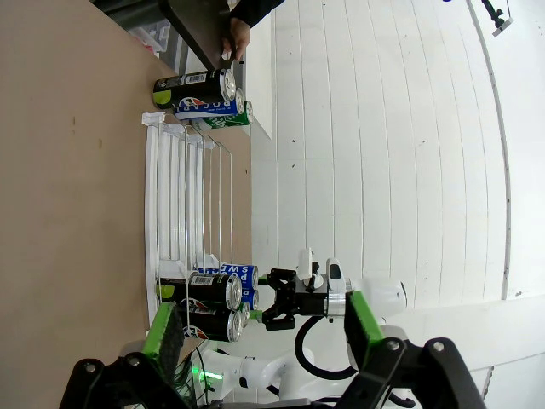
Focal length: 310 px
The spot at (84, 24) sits 0.295 m from the camera.
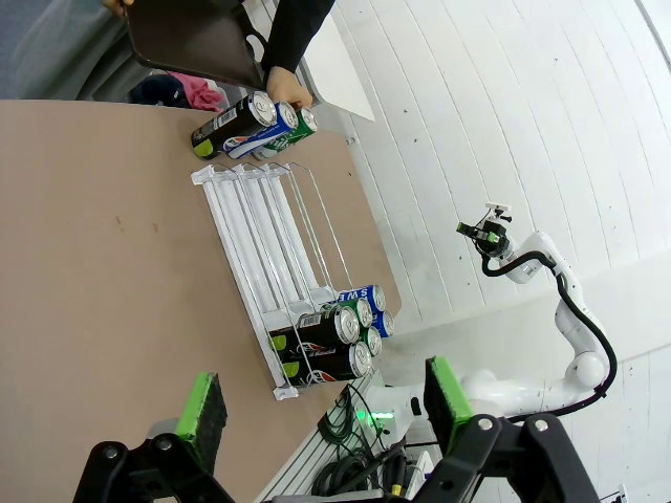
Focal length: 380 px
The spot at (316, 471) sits 0.822 m from the camera.
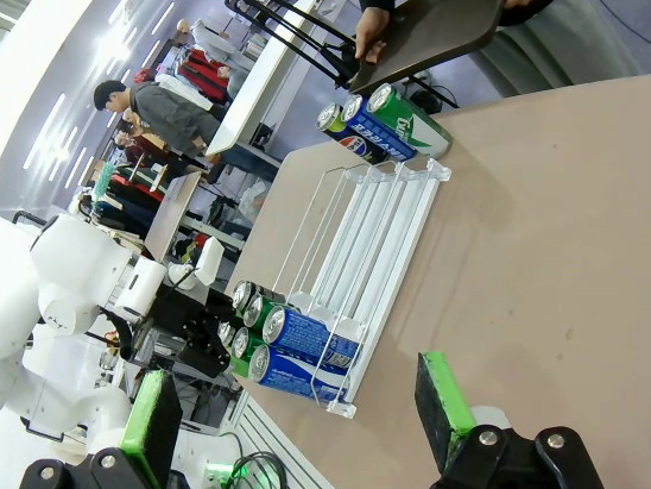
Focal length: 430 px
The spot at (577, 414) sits 0.317 m from the camera.
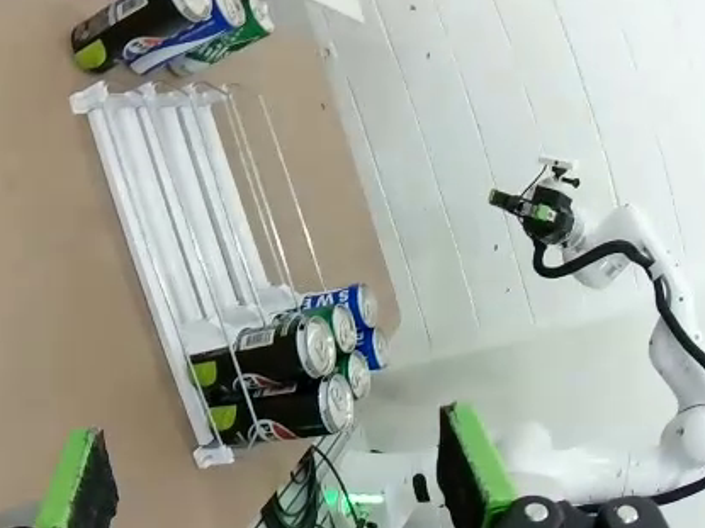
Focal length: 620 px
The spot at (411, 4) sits 2.069 m from the camera.
